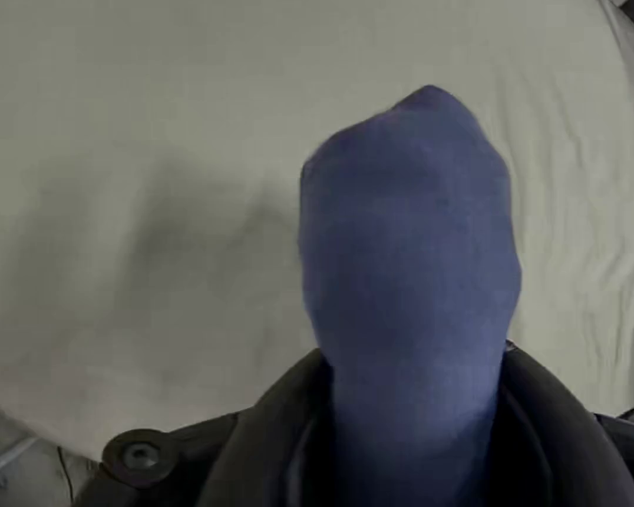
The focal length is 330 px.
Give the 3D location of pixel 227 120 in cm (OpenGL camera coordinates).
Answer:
(-6.5, 8.6, -21.5)

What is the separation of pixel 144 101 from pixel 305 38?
0.444 feet

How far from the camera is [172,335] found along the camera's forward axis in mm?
196

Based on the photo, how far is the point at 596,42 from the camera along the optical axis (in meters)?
0.425

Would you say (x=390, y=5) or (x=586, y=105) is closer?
(x=390, y=5)

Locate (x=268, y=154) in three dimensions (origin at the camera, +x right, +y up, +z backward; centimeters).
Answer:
(-3.5, 6.5, -22.3)

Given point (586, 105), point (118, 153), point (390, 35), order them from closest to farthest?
point (118, 153) < point (390, 35) < point (586, 105)

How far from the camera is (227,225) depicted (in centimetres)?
21.1

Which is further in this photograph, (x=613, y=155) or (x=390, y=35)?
(x=613, y=155)

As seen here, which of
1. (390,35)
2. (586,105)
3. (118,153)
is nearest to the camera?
(118,153)

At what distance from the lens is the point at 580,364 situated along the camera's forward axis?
1.040 ft

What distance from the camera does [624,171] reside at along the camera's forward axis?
0.392 meters

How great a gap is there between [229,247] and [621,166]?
1.983 ft

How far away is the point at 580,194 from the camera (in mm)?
340

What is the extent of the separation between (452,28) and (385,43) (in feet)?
0.350

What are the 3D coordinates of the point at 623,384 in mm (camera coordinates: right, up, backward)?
(439, -242, -348)

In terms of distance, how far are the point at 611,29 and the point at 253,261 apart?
992mm

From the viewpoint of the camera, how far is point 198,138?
209 mm

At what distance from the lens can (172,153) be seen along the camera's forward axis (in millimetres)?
203

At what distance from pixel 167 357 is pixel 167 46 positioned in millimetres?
204

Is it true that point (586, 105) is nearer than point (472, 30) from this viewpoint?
No

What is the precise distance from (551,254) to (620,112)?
0.423m

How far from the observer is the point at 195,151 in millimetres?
208
